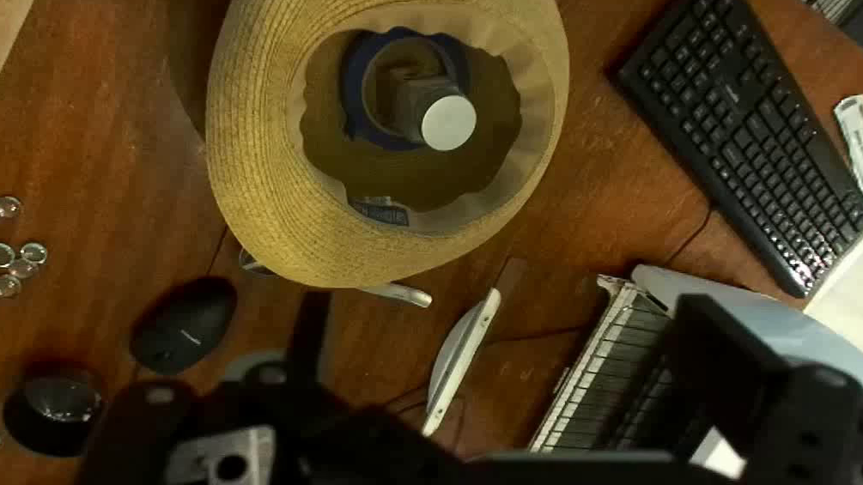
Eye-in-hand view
In terms of distance to the camera, between the small black cup near [27, 431] and the white lid near [448, 123] the larger belongs to the small black cup.
In real life, the mouse near [184, 326] is about 10.8 cm long.
Width-wise, the mouse near [184, 326] comes in at 6.8 cm.
Edge to edge, the white lid near [448, 123] spans 4.2 cm.
